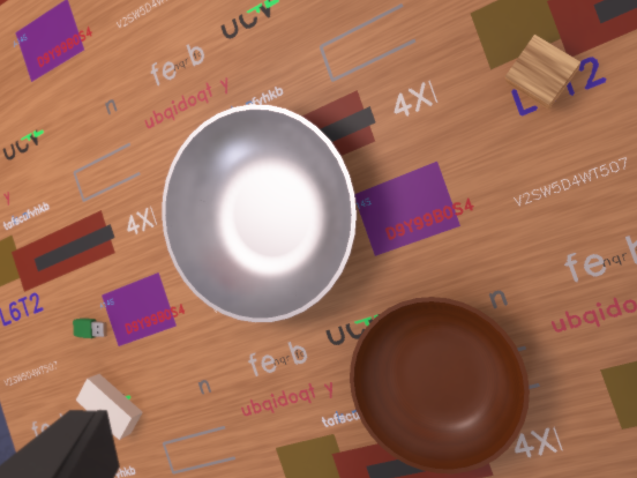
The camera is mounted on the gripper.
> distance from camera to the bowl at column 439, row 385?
The z-distance from the camera to the bowl at column 439, row 385 is 0.389 metres.
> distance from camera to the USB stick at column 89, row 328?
The z-distance from the camera to the USB stick at column 89, row 328 is 0.494 metres.
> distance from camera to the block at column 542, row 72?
The z-distance from the camera to the block at column 542, row 72 is 0.340 metres.
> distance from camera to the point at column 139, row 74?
The z-distance from the camera to the point at column 139, row 74 is 0.469 metres.
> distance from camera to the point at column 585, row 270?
The z-distance from the camera to the point at column 585, row 270 is 0.355 metres.
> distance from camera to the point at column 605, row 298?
The z-distance from the camera to the point at column 605, row 298 is 0.352 metres.
